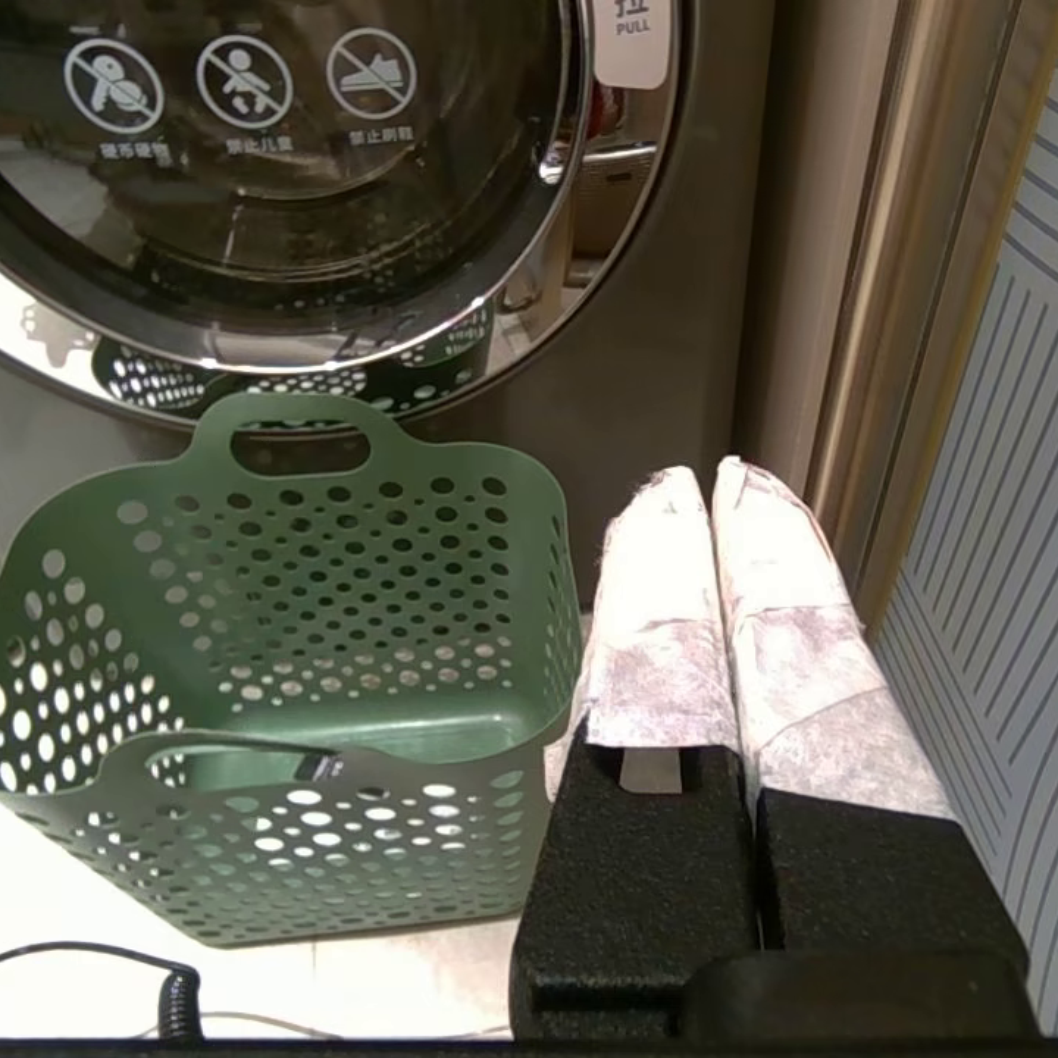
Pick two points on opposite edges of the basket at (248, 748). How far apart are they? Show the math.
Actual size ≈ 40.9 cm
Endpoints: (191, 936), (356, 401)
Size in the image = sqrt((356 - 191)^2 + (936 - 401)^2) = 560 px
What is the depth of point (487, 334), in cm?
70.0
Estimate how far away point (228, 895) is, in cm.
64.6
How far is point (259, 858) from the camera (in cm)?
59.9
